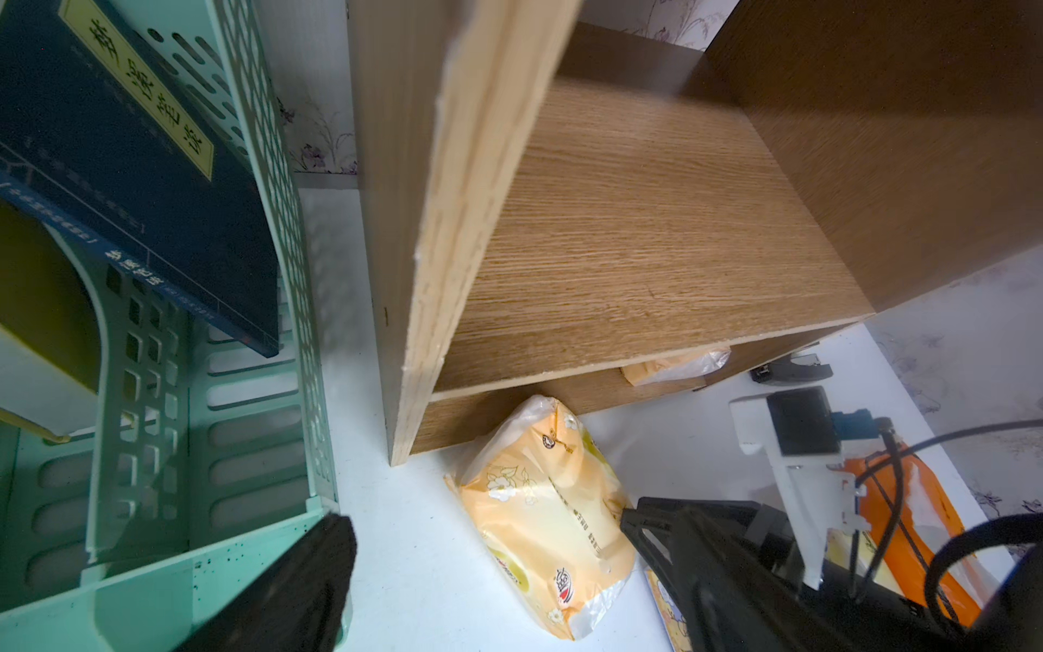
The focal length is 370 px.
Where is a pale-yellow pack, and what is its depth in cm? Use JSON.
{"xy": [541, 494], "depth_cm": 23.9}
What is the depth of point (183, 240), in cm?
20.0
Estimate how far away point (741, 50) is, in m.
0.318
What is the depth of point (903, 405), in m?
0.498
